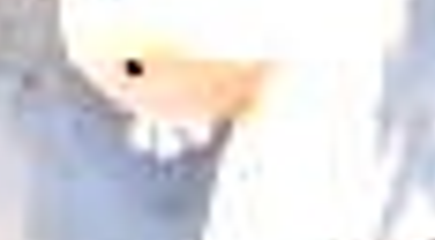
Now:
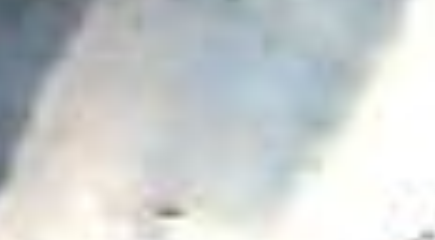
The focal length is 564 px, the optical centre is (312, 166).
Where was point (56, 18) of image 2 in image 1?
out of view
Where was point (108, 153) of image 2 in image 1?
out of view
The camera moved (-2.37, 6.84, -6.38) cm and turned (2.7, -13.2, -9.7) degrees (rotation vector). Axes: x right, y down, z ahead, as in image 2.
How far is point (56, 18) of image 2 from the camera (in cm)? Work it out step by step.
Same point in image 1: out of view, so can't triangulate
Estimated depth ≈ 37.1 cm
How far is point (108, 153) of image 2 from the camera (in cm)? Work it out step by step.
Same point in image 1: out of view, so can't triangulate
Estimated depth ≈ 41.4 cm
